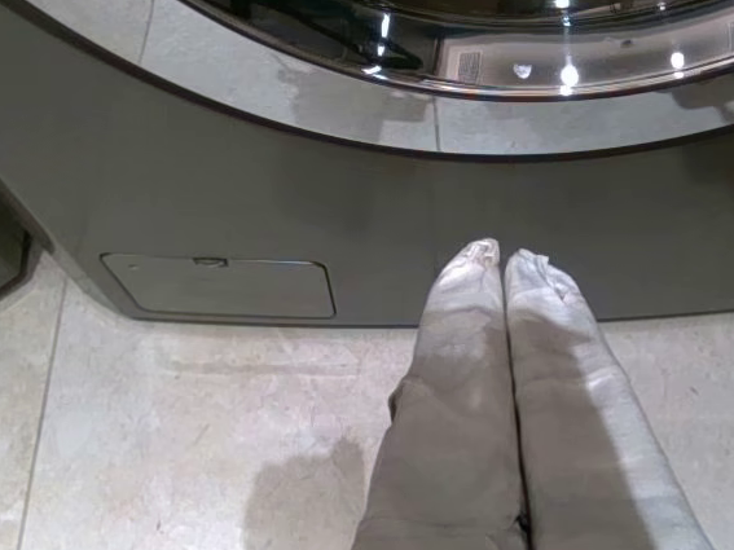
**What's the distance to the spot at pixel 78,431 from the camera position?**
~0.71 m

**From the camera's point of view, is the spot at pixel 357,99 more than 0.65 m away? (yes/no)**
no

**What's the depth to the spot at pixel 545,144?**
~0.47 m

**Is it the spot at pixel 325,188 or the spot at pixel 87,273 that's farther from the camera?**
the spot at pixel 87,273

